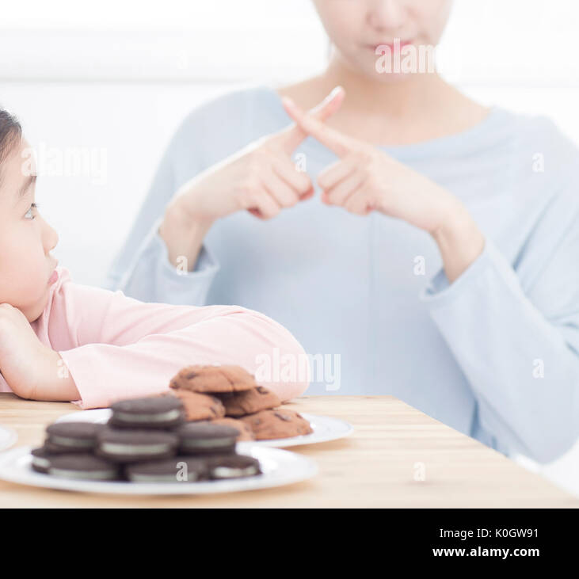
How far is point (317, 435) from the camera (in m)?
1.795
